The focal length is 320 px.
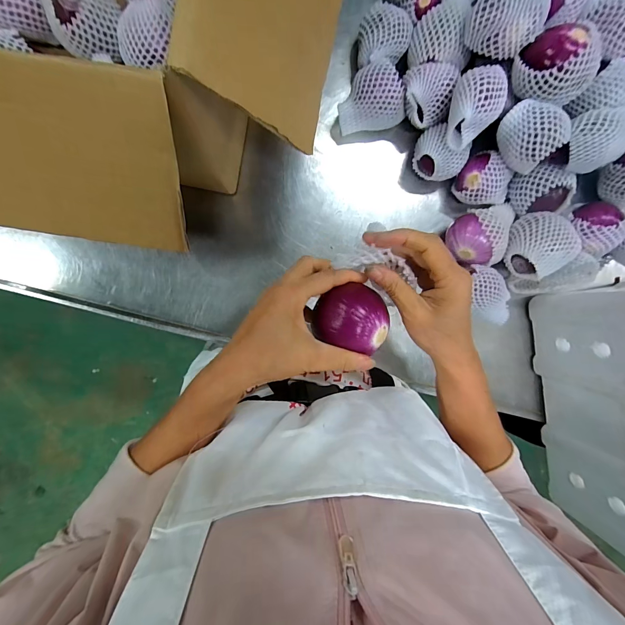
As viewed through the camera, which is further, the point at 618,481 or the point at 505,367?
the point at 505,367

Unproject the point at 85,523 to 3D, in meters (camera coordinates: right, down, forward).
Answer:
(-0.185, 0.172, 0.263)

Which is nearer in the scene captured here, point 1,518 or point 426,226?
point 426,226

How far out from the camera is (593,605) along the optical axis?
16.0cm

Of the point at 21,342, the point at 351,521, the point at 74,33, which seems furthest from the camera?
the point at 21,342

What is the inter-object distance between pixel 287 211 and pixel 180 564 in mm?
447

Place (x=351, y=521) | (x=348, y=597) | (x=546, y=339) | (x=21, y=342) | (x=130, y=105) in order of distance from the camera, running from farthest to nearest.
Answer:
1. (x=21, y=342)
2. (x=546, y=339)
3. (x=130, y=105)
4. (x=351, y=521)
5. (x=348, y=597)

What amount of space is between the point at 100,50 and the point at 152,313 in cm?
34.8

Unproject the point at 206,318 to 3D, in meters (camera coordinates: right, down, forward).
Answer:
(-0.167, 0.010, 0.511)

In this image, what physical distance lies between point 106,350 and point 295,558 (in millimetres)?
1408

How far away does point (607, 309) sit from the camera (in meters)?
0.403

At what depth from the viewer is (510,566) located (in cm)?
17.5

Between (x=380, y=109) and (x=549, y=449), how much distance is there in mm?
592

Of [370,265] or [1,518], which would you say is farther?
[1,518]

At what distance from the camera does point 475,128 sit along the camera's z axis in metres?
0.418

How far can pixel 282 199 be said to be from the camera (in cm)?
50.5

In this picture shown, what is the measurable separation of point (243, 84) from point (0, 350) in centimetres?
160.4

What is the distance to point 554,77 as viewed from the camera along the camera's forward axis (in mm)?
392

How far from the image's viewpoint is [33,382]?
4.351 feet

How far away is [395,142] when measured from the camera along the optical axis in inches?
20.83

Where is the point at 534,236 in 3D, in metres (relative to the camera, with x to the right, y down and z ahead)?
(0.305, -0.104, 0.445)

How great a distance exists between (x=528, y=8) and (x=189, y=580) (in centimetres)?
62.2

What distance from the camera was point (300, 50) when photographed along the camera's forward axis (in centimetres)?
30.4
